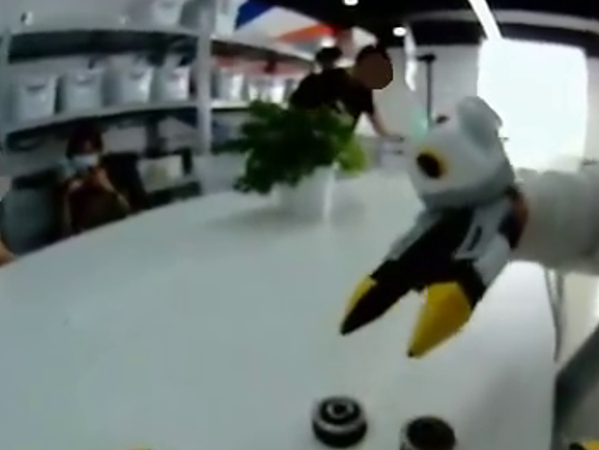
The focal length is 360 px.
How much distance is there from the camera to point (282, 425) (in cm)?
25.9

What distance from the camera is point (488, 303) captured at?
42.9cm

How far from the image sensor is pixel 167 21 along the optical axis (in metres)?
2.096

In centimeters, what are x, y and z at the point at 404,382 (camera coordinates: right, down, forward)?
(9.3, 14.1, 29.8)

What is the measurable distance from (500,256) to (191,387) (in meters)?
0.288

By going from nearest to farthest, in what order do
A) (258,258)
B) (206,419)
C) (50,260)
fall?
1. (206,419)
2. (258,258)
3. (50,260)

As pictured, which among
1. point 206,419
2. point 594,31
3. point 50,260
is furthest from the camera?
point 594,31

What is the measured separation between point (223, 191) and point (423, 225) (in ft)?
4.083

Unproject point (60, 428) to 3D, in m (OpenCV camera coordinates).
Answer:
(-0.233, 0.171, 0.248)

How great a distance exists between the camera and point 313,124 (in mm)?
840

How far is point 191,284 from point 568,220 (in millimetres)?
514

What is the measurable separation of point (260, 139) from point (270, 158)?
0.053 m

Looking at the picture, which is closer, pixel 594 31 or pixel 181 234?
pixel 181 234

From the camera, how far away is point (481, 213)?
238 millimetres

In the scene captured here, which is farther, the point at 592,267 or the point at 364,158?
the point at 364,158

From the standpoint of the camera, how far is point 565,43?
138.39 inches

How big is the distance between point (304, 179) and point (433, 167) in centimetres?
65.3

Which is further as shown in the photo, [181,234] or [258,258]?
[181,234]

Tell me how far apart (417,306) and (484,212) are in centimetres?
22.9

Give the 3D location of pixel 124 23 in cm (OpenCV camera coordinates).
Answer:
(-110.9, -126.8, 181.8)

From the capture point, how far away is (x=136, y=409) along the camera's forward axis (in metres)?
0.280

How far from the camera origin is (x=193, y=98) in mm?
2449

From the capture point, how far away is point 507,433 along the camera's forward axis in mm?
216
